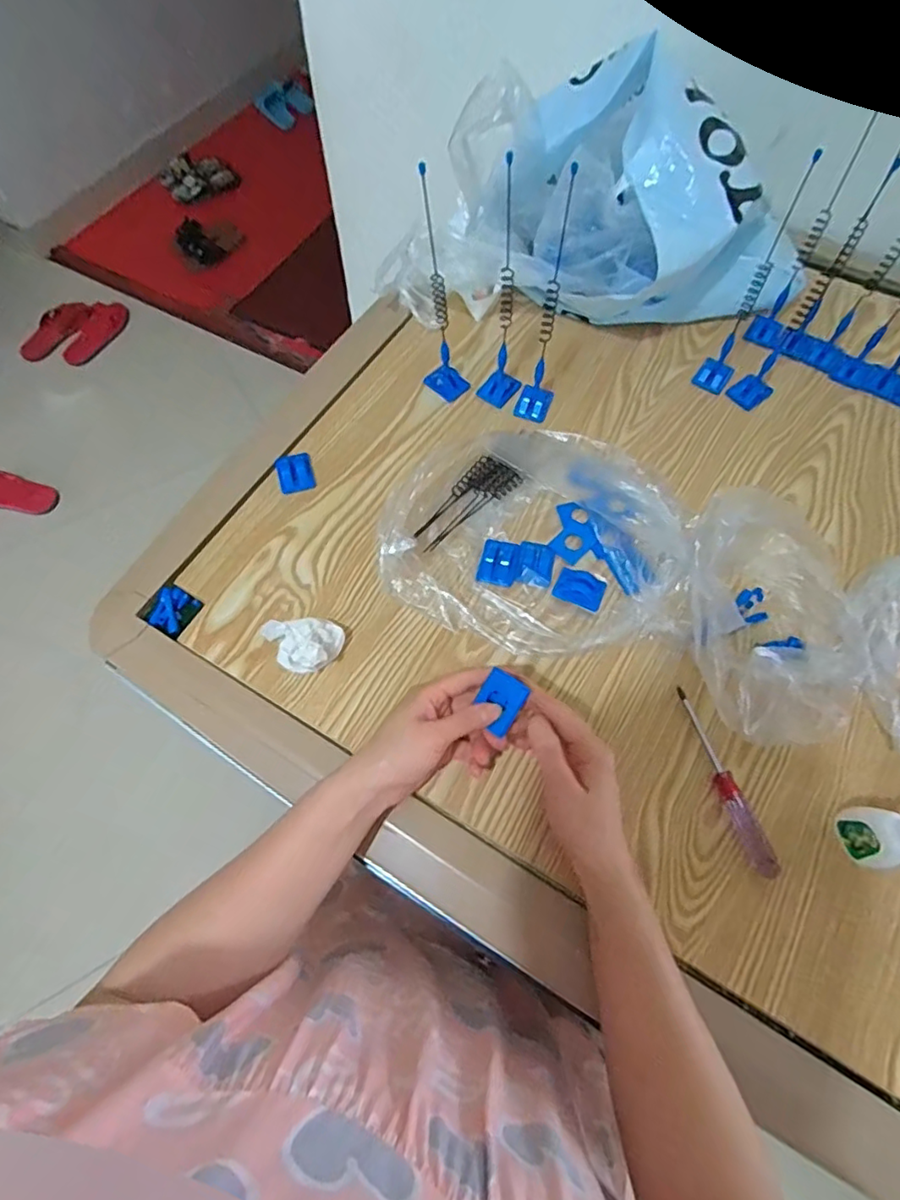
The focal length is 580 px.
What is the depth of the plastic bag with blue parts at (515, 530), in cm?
54.1
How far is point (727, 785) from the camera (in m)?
0.45
